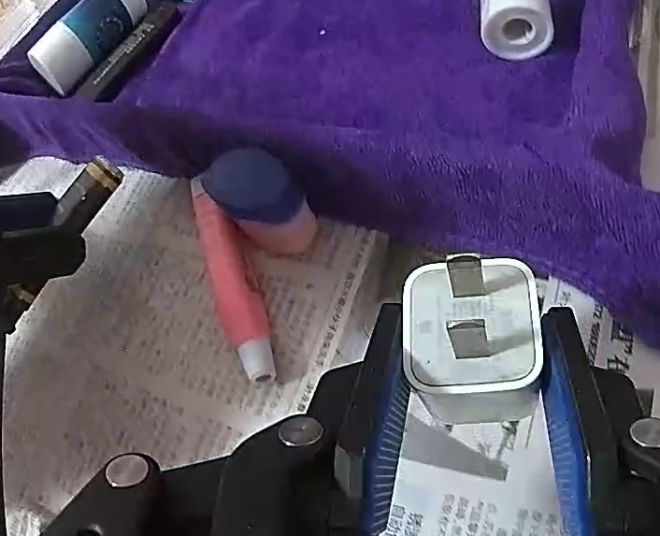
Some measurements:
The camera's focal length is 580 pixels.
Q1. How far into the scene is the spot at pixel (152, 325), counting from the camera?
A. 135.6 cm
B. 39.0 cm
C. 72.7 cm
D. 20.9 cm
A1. D. 20.9 cm

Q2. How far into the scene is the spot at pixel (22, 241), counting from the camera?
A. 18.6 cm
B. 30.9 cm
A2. A. 18.6 cm

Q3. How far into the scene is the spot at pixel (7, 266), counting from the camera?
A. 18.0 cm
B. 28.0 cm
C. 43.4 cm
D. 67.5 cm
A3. A. 18.0 cm

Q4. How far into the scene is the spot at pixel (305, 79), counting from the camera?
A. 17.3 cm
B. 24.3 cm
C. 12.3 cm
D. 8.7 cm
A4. B. 24.3 cm

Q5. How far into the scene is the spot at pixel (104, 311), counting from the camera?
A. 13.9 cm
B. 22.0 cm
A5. B. 22.0 cm

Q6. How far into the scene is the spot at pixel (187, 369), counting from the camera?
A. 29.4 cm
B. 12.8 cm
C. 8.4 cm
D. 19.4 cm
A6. D. 19.4 cm

